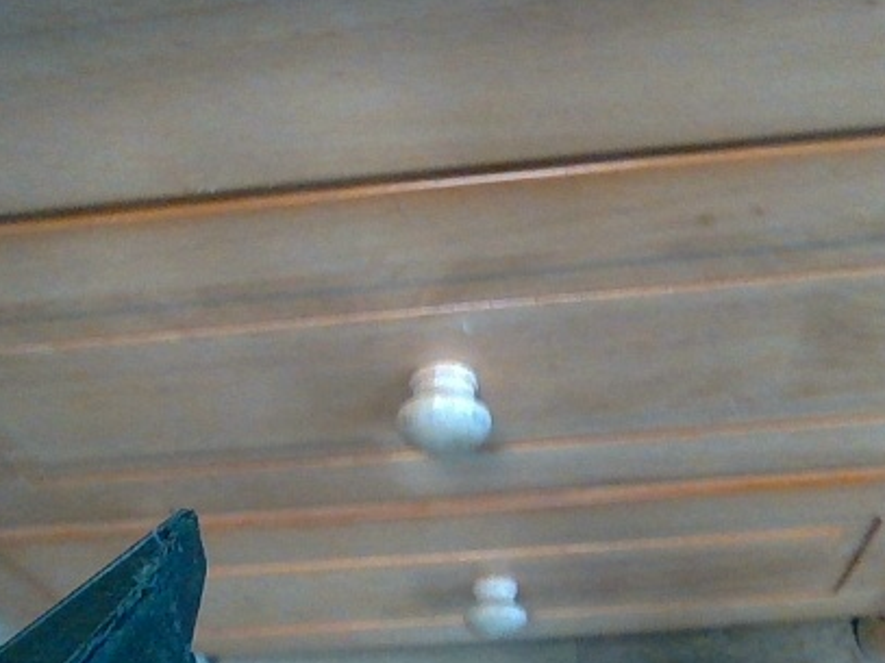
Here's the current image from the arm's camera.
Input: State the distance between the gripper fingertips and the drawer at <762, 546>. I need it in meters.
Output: 0.258 m
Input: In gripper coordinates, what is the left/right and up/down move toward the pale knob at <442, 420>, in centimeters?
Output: 1.6 cm left, 6.1 cm down
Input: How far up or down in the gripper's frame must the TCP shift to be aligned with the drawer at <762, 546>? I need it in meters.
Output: 0.164 m down
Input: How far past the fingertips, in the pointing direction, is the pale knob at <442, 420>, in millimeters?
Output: 108 mm
